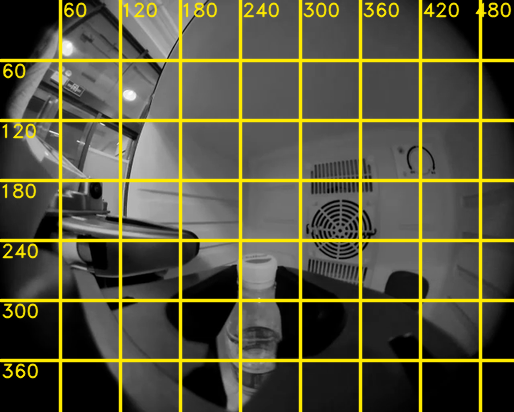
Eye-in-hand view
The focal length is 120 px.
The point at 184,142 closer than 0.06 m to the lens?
no
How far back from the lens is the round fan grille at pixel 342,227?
0.142 m
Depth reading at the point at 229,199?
0.219 m
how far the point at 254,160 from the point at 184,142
0.141 m
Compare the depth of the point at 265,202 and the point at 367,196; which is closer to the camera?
the point at 367,196
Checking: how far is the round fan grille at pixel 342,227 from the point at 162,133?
0.274 m
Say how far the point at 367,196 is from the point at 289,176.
0.124 m
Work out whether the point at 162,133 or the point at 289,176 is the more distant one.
the point at 289,176
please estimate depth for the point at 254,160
0.248 m
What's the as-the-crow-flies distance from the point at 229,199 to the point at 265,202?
0.069 m
